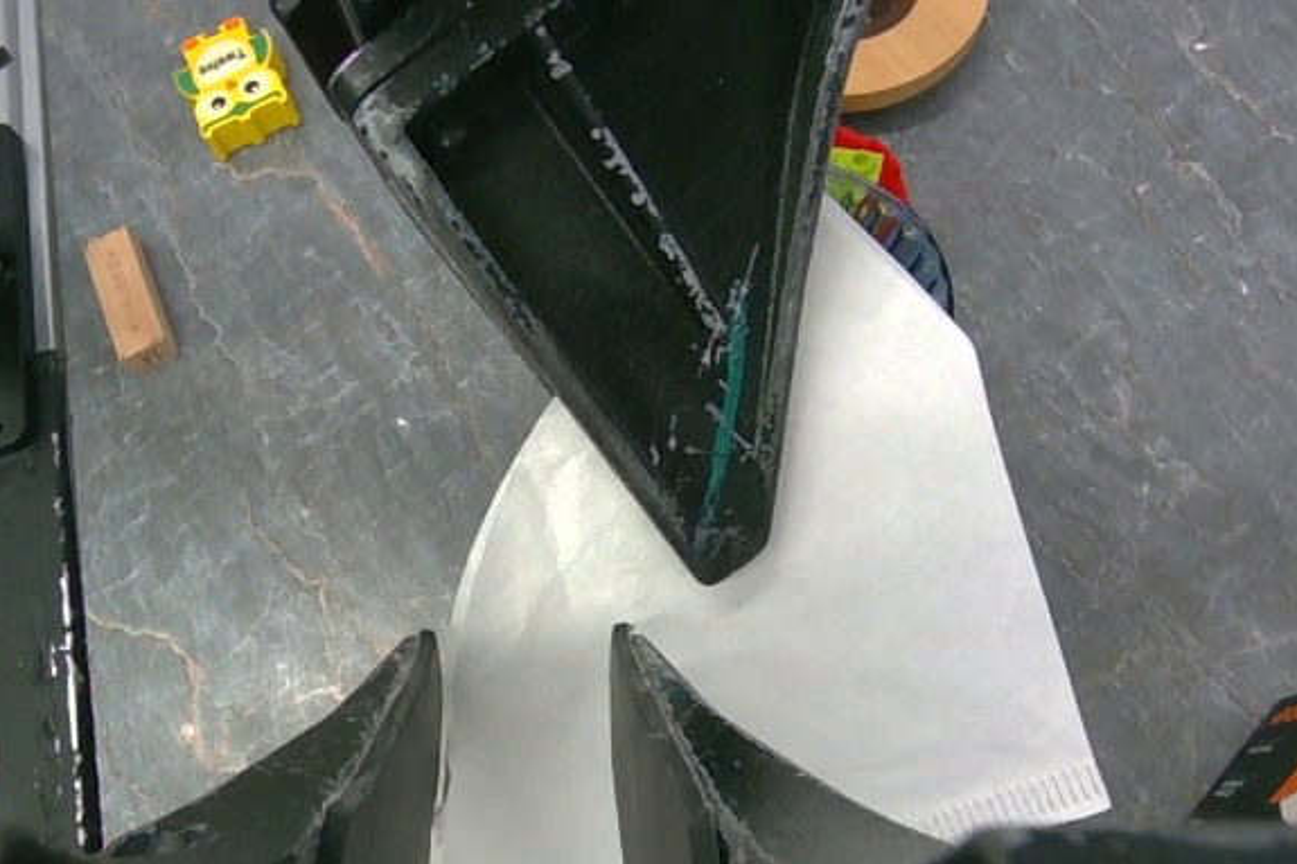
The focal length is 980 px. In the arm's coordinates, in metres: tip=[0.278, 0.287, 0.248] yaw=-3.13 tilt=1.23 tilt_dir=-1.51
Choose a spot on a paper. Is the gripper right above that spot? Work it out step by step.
Paper: at (867, 648)
Where the gripper would land: (533, 666)
Offset right in the image ≈ 0.054 m
Offset up in the image ≈ 0.002 m
Image right, in the arm's axes = (cos(yaw), sin(yaw)) = (cos(-3.13), sin(-3.13)) = (-1.000, -0.012)
Image up, in the arm's axes = (-sin(yaw), cos(yaw)) = (0.012, -1.000)
Move = offset right × image right + offset up × image up = 0.054 × (-1.000, -0.012) + 0.002 × (0.012, -1.000) = (-0.054, -0.003) m
Target = tip + move = (0.278, 0.287) + (-0.054, -0.003) = (0.224, 0.284) m
Distance to move = √((-0.054)² + (-0.003)²) = 0.054 m
Lined up (within 0.02 m)? 0.054 ≥ 0.02, so no
